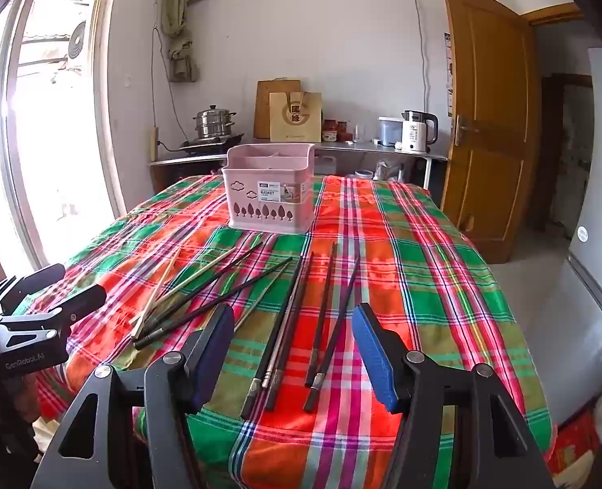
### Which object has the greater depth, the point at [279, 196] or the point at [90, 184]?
point at [90, 184]

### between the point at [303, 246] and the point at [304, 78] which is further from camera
point at [304, 78]

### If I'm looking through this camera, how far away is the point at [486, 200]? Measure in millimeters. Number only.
1280

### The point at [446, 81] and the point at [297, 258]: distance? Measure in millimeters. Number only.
1863

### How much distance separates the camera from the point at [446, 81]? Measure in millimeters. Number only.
1285

